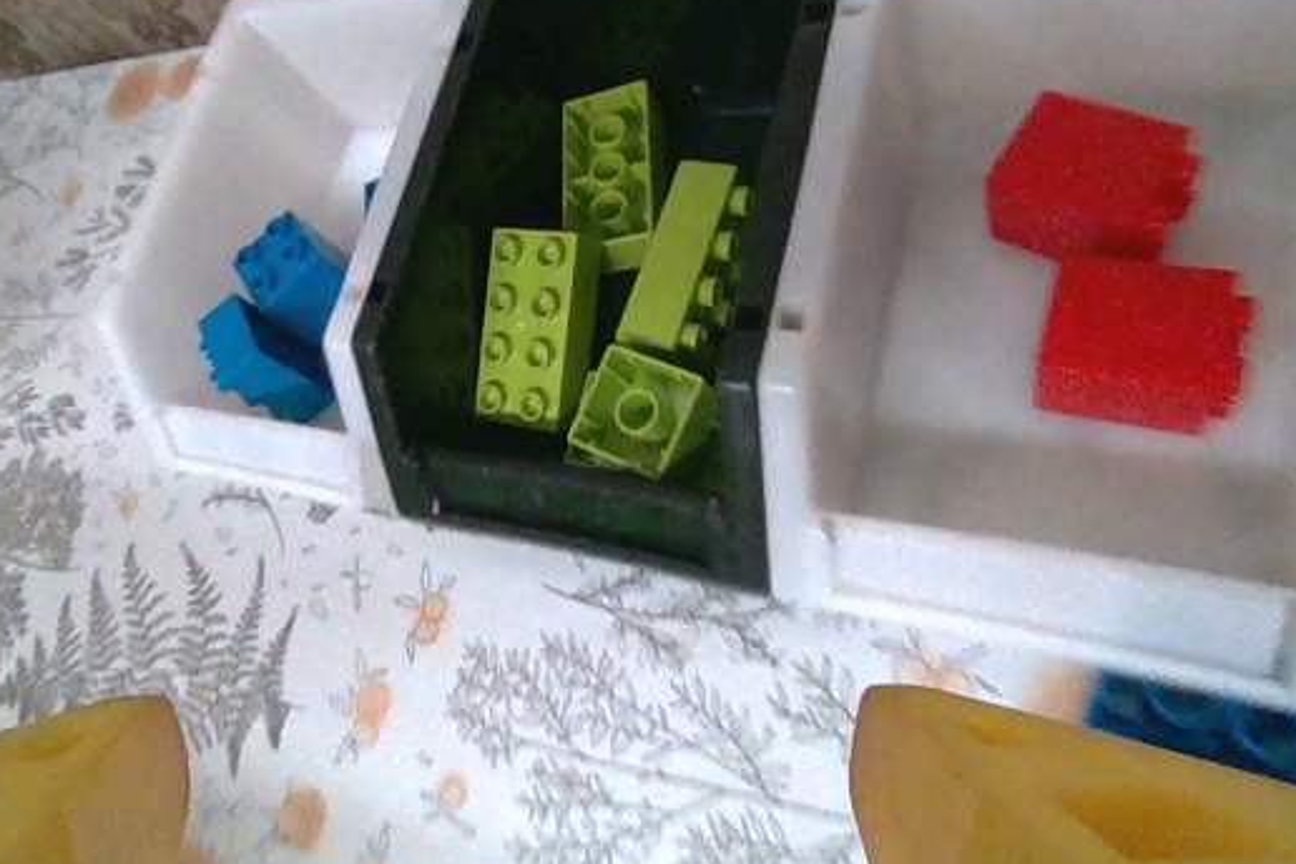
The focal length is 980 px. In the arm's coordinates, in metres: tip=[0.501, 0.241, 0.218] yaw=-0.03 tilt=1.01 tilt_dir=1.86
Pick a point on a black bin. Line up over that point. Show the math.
Black bin: pixel (526, 43)
Where the gripper would land: (867, 831)
Error right in the image ~ -0.056 m
Error up in the image ~ 0.241 m
Image right, in the arm's axes = (cos(yaw), sin(yaw)) = (cos(-0.03), sin(-0.03)) = (1.000, -0.030)
Image up, in the arm's axes = (-sin(yaw), cos(yaw)) = (0.030, 1.000)
Move = error right * image right + error up * image up = -0.056 * (1.000, -0.030) + 0.241 * (0.030, 1.000) = (-0.049, 0.243) m
Goal = tip + move = (0.501, 0.241) + (-0.049, 0.243) = (0.452, 0.484) m
Distance to move = sqrt((-0.049)**2 + 0.243**2) = 0.248 m
Already lined up (within 0.02 m)? 0.248 >= 0.02, so no
